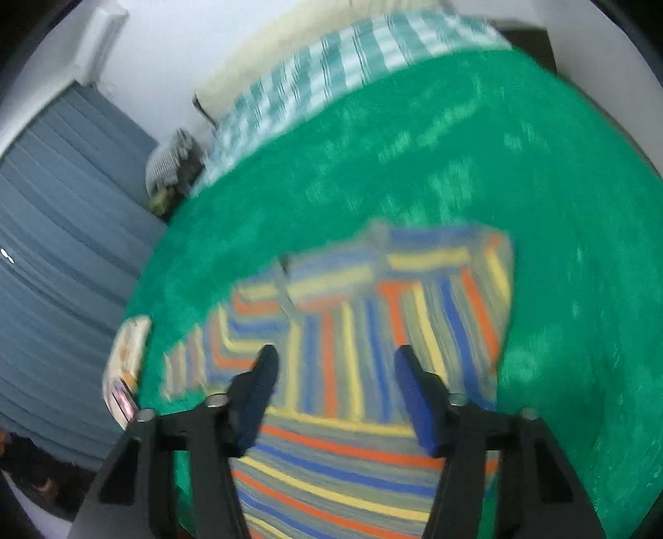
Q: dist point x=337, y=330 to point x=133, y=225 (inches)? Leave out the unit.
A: 81.5
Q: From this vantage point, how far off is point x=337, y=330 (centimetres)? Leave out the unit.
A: 27.4
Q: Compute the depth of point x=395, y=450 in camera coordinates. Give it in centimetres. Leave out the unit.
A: 17.4
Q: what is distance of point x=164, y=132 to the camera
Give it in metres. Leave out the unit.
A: 1.669
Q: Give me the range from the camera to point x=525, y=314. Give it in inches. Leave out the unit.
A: 6.6
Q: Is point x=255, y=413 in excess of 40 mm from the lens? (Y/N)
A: Y
